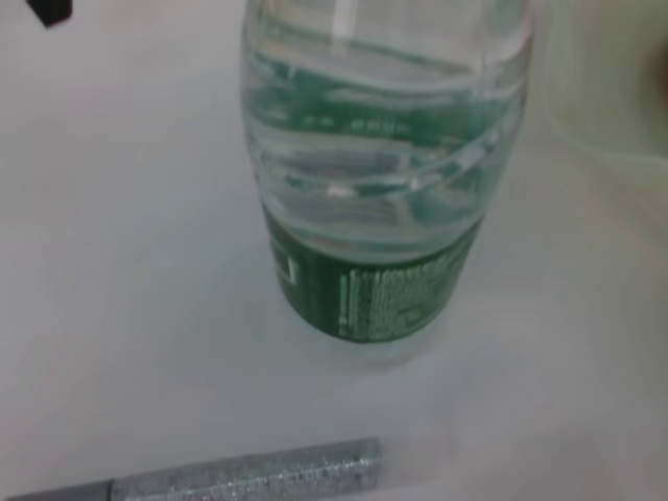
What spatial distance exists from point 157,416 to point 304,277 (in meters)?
0.083

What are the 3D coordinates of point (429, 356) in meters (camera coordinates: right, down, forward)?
(0.030, 0.036, 0.217)

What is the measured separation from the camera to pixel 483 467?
0.657ft

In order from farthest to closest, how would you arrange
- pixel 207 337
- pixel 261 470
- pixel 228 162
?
pixel 228 162, pixel 207 337, pixel 261 470

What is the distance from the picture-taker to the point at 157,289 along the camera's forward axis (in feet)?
0.750

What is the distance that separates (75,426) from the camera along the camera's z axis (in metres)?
0.207

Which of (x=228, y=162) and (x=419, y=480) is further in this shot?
(x=228, y=162)

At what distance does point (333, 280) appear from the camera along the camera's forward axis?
15.4 centimetres

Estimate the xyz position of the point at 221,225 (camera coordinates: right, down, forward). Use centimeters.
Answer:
(-4.5, -1.0, 24.1)

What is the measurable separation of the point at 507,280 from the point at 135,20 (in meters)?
0.201

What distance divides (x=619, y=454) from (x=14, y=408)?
19.6 centimetres

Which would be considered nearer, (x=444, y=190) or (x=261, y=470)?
(x=444, y=190)

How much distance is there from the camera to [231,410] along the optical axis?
0.685 ft

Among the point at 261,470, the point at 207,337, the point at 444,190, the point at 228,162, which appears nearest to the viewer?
the point at 444,190

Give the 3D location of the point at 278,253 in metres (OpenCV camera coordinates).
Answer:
(-0.017, 0.000, 0.169)

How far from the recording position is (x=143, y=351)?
0.218 m

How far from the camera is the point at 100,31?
11.27 inches

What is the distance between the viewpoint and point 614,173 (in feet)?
0.821

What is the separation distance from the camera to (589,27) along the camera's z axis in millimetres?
263

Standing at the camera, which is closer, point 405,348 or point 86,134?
point 405,348

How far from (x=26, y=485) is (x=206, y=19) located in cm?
20.4

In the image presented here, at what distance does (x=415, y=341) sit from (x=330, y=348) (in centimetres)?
3.0

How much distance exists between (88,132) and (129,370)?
105 millimetres
